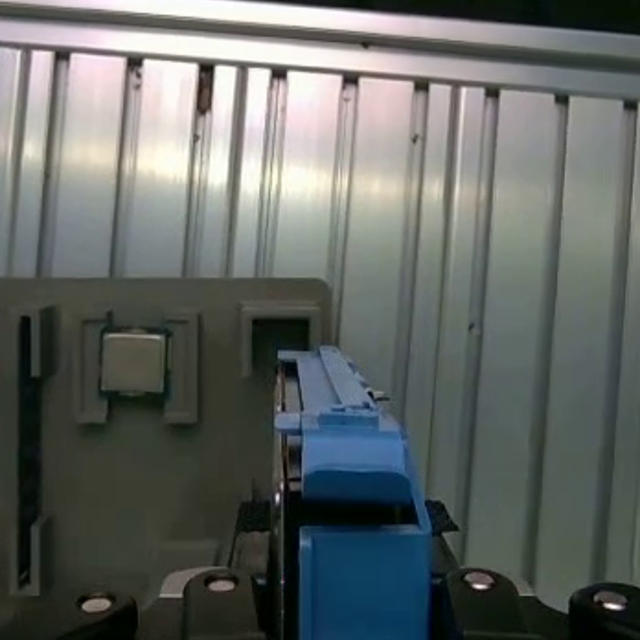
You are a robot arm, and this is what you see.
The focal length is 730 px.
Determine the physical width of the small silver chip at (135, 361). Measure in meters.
0.033 meters
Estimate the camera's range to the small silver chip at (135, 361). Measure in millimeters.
377 millimeters
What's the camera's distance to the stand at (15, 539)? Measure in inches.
14.4 inches
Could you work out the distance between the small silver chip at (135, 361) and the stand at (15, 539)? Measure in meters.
0.107 meters
